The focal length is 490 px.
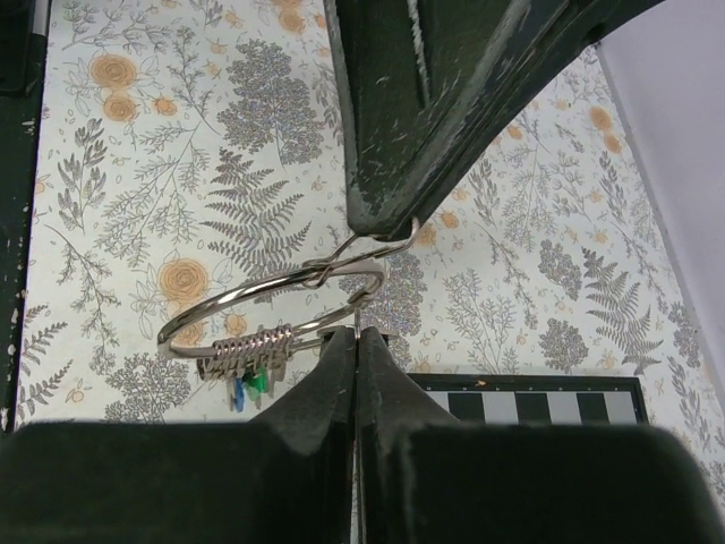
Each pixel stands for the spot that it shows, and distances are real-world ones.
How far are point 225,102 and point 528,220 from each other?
35.3 centimetres

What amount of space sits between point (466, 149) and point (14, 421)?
1.206 ft

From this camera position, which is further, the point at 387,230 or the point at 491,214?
the point at 491,214

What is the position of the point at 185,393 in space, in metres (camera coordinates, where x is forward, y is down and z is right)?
(0.379, 0.095, -0.138)

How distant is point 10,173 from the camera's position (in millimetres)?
391

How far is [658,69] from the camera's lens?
68.2 centimetres

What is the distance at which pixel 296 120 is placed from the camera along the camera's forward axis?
1.656ft

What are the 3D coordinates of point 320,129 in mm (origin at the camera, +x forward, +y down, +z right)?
(510, -148, -44)

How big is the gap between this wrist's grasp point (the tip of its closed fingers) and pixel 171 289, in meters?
0.299

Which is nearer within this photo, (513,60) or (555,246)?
(513,60)

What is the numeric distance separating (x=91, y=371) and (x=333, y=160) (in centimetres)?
29.2

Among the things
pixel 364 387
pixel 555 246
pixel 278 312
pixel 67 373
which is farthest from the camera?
pixel 555 246

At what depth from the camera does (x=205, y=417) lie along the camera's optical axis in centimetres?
37.8

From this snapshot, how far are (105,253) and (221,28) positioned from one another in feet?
0.900

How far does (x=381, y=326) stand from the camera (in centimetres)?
45.5

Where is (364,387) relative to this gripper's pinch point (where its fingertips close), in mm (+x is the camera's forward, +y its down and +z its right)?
(-53, 3, 2)

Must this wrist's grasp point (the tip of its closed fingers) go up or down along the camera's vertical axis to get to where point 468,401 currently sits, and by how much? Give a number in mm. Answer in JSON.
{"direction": "down", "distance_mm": 96}

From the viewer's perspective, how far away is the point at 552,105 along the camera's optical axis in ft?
2.145

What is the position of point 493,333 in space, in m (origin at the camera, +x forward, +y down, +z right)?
(0.495, 0.062, 0.132)

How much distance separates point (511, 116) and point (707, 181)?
633 millimetres

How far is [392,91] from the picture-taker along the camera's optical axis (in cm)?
12.9

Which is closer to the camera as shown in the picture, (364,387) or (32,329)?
(364,387)

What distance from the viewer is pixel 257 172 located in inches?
18.44

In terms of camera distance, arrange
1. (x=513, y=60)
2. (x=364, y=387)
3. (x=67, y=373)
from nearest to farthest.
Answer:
1. (x=364, y=387)
2. (x=513, y=60)
3. (x=67, y=373)

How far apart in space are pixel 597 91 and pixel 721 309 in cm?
33.9

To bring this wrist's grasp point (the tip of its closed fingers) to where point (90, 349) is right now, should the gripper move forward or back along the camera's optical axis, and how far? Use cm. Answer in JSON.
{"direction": "forward", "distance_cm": 21.8}

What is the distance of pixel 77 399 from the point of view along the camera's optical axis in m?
0.353
